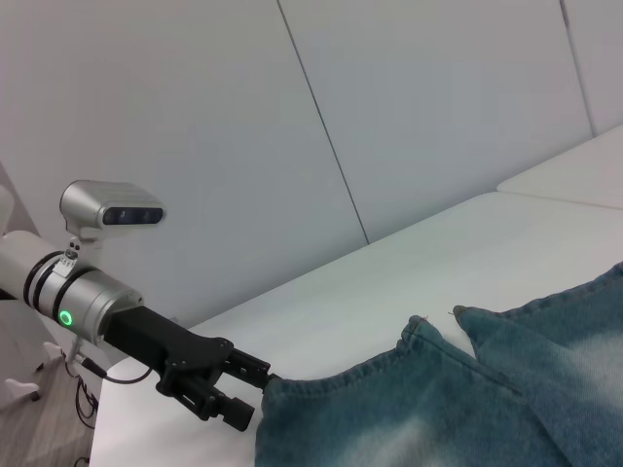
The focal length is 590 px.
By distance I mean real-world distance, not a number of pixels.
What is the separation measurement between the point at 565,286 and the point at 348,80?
426 mm

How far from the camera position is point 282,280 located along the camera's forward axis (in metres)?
0.852

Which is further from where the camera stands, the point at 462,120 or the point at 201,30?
the point at 462,120

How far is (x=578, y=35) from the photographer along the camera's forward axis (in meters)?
0.880

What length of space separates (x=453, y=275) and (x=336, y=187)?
26.1 cm

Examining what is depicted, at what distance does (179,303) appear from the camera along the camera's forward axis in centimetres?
82.4

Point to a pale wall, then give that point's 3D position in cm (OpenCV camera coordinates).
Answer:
(292,117), at (-3.4, -16.1, 80.7)

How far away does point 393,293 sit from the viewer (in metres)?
0.655

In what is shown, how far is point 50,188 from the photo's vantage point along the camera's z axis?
0.748 m

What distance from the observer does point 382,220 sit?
34.25 inches

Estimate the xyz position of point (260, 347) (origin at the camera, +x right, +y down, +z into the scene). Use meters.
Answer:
(-0.063, 0.126, 0.657)

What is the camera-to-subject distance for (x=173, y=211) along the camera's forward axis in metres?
0.794

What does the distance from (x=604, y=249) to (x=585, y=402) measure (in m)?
0.266

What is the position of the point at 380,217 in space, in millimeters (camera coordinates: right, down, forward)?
(93, -25, 868)

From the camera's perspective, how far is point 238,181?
2.649 ft

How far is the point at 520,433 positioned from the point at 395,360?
143 mm

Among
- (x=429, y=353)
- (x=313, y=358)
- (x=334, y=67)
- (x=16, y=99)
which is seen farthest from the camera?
(x=334, y=67)

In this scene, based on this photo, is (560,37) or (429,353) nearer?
(429,353)
